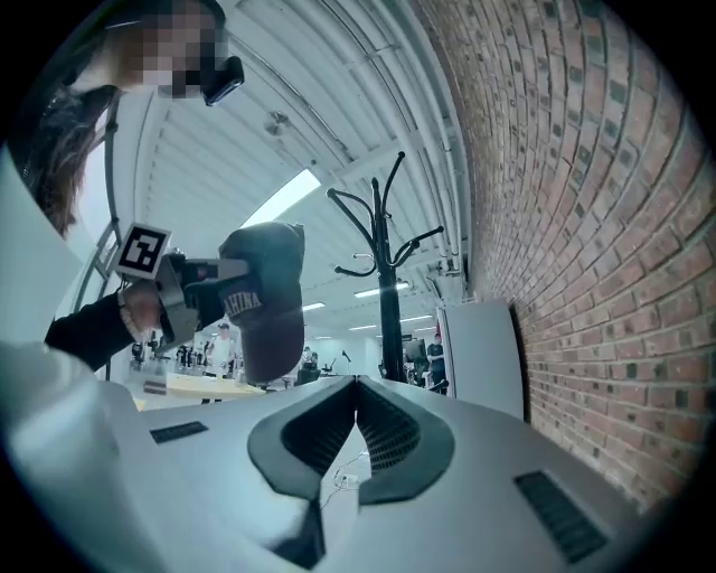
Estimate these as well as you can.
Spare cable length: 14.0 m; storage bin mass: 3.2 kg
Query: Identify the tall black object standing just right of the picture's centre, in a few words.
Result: A coat stand
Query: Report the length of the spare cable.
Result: 14.0 m
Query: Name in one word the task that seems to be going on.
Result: Hanging
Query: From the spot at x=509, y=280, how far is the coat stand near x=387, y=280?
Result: 1.31 metres.
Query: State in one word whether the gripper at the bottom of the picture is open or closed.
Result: Closed
